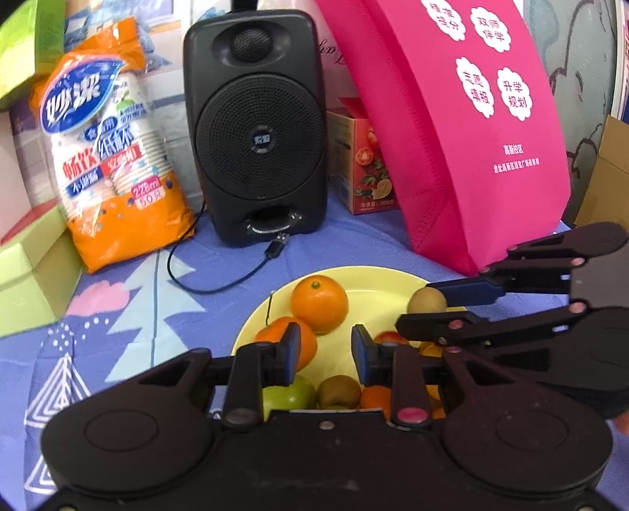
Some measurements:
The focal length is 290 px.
Check which of the spot at [308, 92] and the spot at [439, 302] is farther from the camera.

the spot at [308, 92]

Check which of the spot at [246, 138] and the spot at [309, 183] is farther from the camera.

the spot at [309, 183]

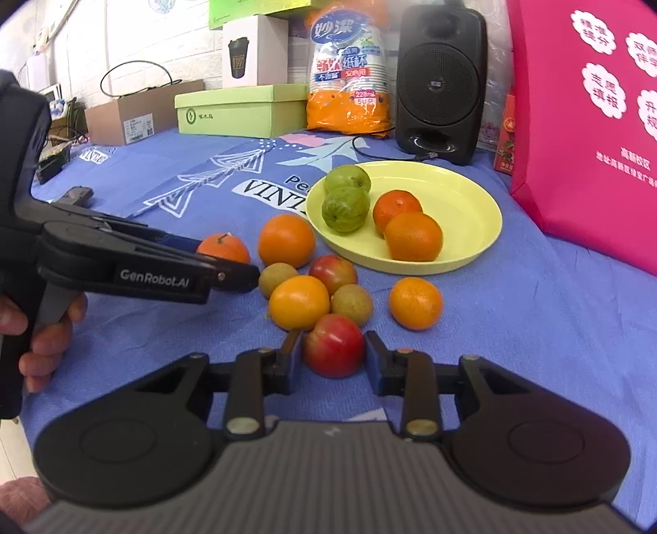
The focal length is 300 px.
Check which of the spot at [477, 372] and the spot at [189, 318] is farther from the camera.

the spot at [189, 318]

Check which of the spot at [447, 472] and the spot at [107, 145] is farther from the camera.

the spot at [107, 145]

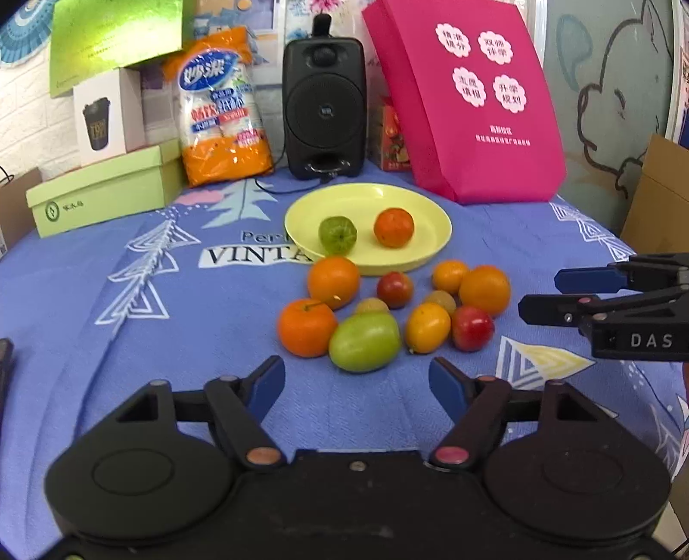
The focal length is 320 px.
Check which of the spot at [329, 329] and the spot at [375, 443] is farther from the camera.

the spot at [329, 329]

Check which of the spot at [592, 130] and the spot at [504, 216] is farther from the camera.

the spot at [592, 130]

